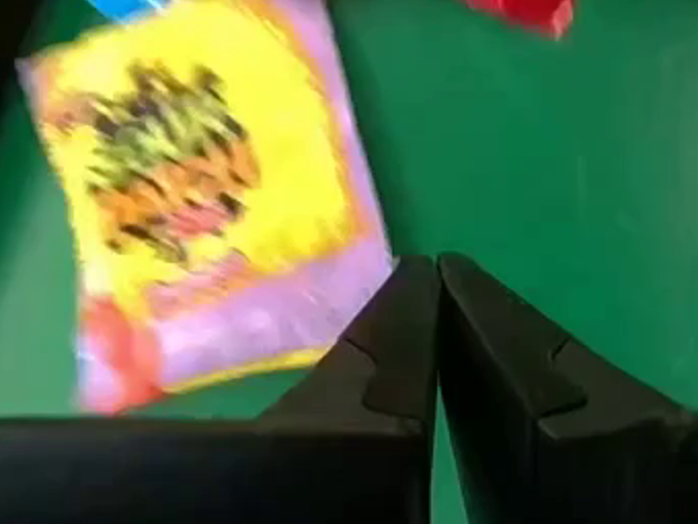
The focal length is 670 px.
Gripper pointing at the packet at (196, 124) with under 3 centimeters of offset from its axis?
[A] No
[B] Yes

[A]

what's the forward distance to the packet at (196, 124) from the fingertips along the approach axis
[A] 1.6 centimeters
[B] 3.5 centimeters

[B]

